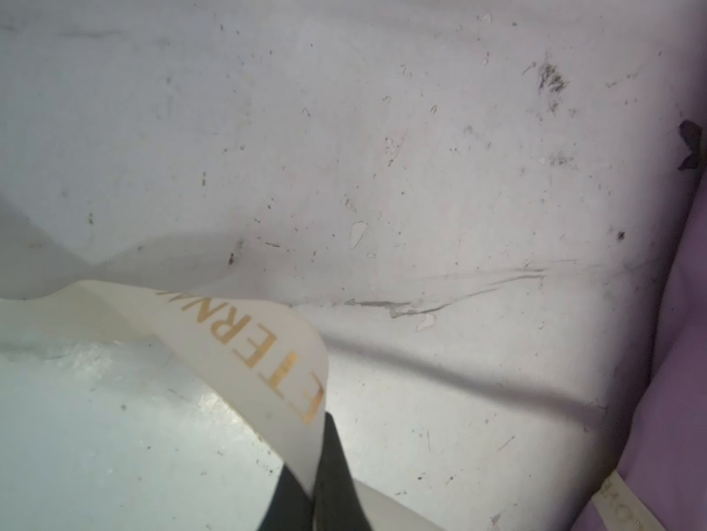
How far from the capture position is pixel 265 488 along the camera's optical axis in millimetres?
131

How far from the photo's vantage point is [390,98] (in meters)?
0.127

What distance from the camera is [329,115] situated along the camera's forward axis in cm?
11.8

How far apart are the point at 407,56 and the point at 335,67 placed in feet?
0.108

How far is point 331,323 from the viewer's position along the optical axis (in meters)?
0.132

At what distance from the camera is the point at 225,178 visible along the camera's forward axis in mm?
106

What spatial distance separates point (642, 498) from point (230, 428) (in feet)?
0.774

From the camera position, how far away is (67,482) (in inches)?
3.90

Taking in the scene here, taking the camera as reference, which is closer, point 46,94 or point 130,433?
point 46,94

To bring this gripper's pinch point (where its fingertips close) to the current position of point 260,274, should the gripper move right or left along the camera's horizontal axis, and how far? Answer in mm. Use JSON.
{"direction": "left", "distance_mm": 25}

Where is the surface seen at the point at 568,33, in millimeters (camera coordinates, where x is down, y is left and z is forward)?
(-106, -104, 159)

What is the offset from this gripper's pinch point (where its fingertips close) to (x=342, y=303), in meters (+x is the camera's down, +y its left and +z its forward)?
(-0.034, -0.007, 0.039)

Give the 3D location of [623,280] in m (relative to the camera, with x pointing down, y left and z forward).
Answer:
(0.008, -0.163, 0.205)

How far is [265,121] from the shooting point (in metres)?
0.109

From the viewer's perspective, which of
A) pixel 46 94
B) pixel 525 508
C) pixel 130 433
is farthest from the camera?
pixel 525 508

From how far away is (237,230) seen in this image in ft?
0.363

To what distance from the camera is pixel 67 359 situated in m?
0.094

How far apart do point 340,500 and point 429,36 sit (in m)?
0.156

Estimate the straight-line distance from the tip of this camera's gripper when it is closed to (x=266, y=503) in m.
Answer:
0.069

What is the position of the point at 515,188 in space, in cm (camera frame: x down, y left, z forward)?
(-3.6, -7.9, 16.1)

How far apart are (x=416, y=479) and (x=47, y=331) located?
177mm

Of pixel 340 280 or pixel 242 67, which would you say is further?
pixel 340 280

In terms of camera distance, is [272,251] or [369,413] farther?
[369,413]

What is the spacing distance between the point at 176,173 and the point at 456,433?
18.0 cm

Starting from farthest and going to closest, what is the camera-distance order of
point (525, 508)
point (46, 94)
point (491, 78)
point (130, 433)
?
point (525, 508) > point (491, 78) > point (130, 433) > point (46, 94)

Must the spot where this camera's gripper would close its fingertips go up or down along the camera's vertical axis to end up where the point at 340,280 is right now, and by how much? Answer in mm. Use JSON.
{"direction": "up", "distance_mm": 44}

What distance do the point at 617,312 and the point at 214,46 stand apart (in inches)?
10.08
